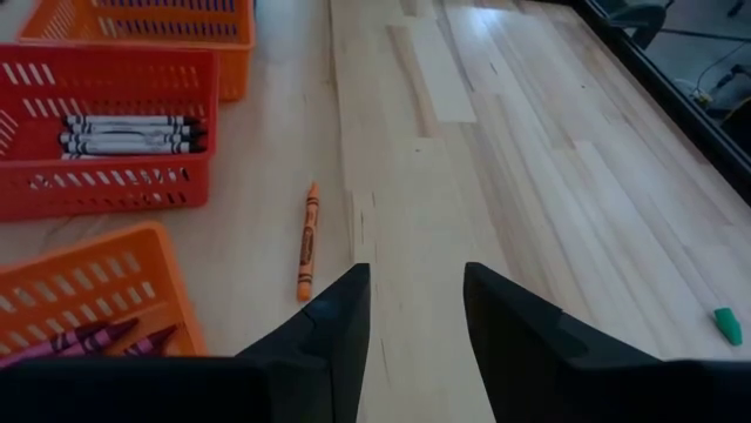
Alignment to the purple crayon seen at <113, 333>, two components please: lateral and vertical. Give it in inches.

Left: 5.8 inches, down: 2.8 inches.

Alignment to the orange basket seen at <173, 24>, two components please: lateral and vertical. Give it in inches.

Left: 7.8 inches, up: 3.8 inches.

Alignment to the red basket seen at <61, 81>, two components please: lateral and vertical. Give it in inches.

Left: 9.0 inches, up: 1.9 inches.

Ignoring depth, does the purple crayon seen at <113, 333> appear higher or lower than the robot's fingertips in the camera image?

Lower.

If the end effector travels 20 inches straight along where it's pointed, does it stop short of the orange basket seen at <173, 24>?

No.

